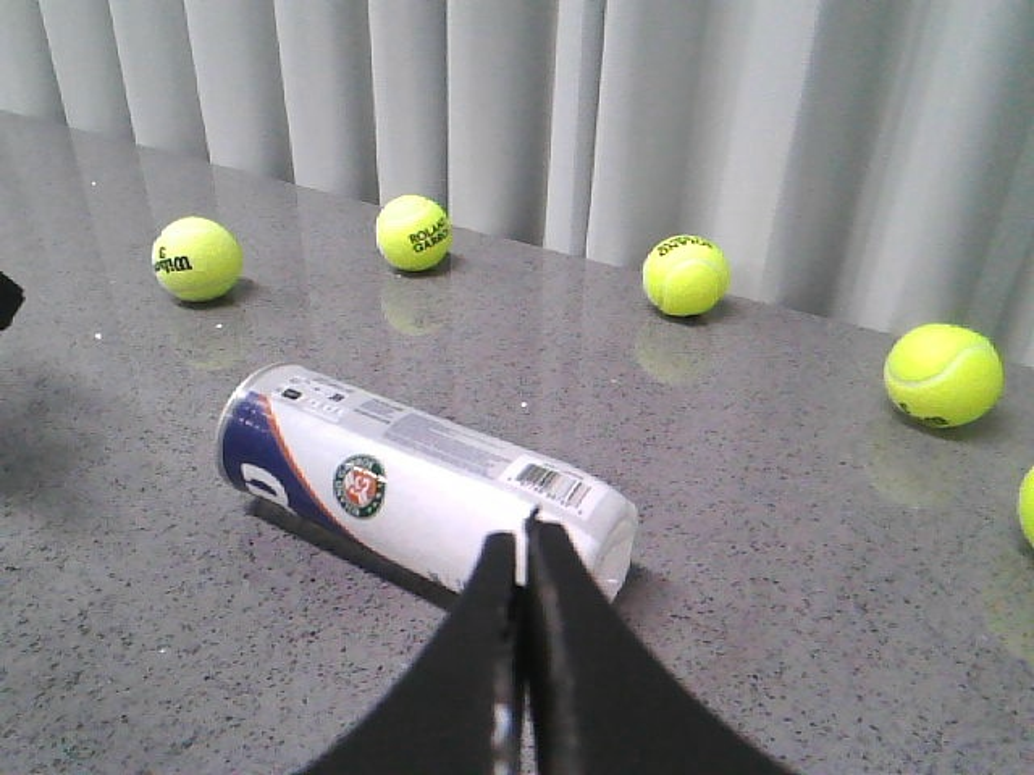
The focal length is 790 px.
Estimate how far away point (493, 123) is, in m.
0.765
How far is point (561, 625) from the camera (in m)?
0.085
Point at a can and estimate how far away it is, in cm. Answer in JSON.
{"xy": [404, 480], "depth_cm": 35.3}
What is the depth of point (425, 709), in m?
0.071
